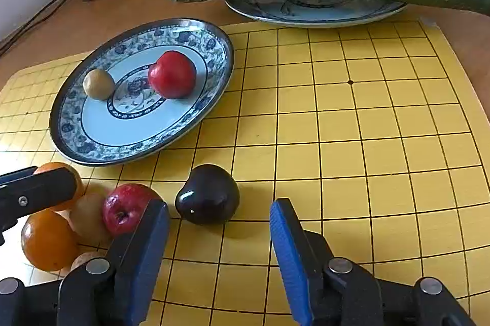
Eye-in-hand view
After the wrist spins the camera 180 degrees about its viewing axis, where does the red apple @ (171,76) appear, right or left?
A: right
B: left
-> A
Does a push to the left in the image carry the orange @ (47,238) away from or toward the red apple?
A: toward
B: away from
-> B
